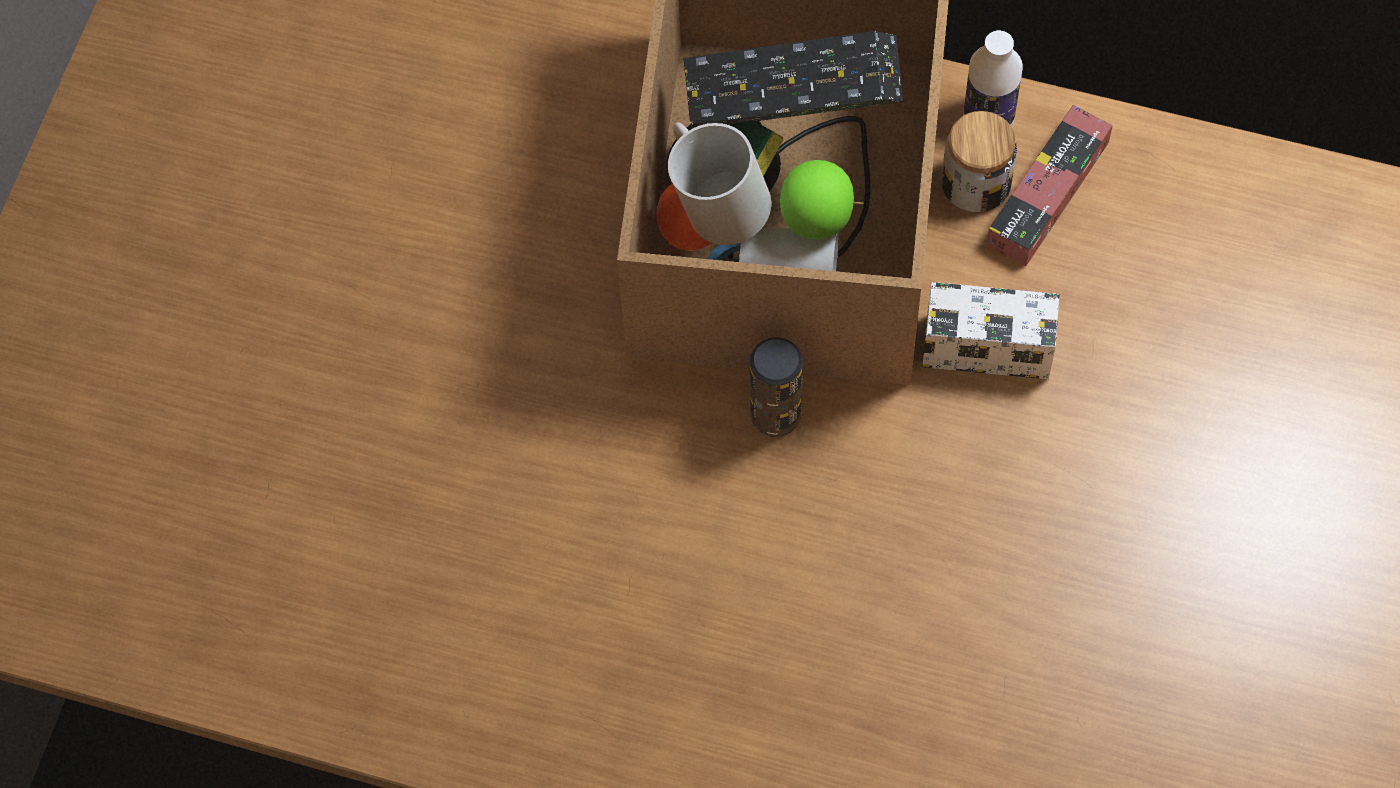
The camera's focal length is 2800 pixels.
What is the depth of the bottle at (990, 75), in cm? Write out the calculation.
True size ≈ 5.6 cm
Endpoints: (968, 72), (1020, 81)
Size in pixels = √((1020 − 968)² + (81 − 72)²) = 53 px
Depth = focal length × true size ÷ size in pixels = 2800 × 5.6 ÷ 53 = 295.8 cm
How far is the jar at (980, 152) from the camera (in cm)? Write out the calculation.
True size ≈ 11.1 cm
Endpoints: (973, 211), (985, 111)
Size in pixels = √((985 − 973)² + (211 − 111)²) = 101 px
Depth = focal length × true size ÷ size in pixels = 2800 × 11.1 ÷ 101 = 307.7 cm
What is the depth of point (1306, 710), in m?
2.775
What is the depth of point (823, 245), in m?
2.876
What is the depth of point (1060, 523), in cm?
286.5
